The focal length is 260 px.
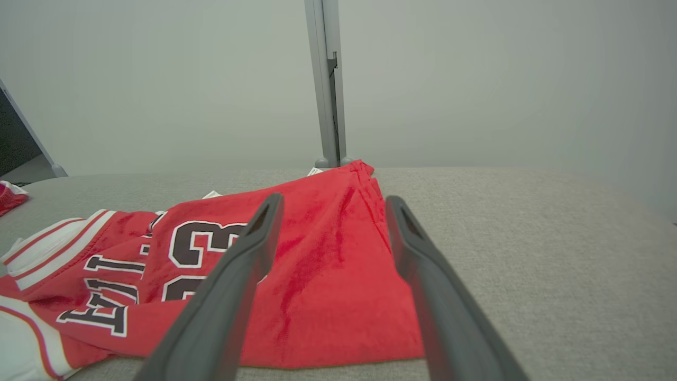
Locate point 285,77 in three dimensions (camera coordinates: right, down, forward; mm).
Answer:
(-120, -259, 605)

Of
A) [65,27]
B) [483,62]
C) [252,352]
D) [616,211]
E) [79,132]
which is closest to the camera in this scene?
[252,352]

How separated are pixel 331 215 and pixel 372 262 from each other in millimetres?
62

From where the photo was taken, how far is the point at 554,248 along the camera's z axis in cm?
23.2

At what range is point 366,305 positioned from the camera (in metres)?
0.186

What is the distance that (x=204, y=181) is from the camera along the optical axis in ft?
1.344

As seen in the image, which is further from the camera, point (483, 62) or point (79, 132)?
point (79, 132)

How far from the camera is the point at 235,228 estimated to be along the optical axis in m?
0.230

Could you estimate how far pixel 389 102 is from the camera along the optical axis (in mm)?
604

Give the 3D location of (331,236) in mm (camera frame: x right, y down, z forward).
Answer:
(-5, 45, 242)

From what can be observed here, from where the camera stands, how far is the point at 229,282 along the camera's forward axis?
0.067 meters

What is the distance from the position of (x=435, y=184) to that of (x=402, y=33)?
0.359 meters

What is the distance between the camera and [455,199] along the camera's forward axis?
308mm

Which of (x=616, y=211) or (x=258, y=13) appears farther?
(x=258, y=13)

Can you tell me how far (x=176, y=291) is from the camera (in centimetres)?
19.9

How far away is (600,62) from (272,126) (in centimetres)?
72.8

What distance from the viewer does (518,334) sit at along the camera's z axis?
0.563 feet

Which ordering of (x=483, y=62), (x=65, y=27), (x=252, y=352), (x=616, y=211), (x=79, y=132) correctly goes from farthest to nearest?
(x=79, y=132)
(x=65, y=27)
(x=483, y=62)
(x=616, y=211)
(x=252, y=352)

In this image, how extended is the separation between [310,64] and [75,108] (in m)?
0.734

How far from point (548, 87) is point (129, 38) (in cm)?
96.2

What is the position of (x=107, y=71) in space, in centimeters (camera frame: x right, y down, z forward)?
(-60.5, -30.7, 66.0)

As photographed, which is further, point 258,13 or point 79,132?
point 79,132

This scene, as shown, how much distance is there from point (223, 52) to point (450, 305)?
2.282 feet
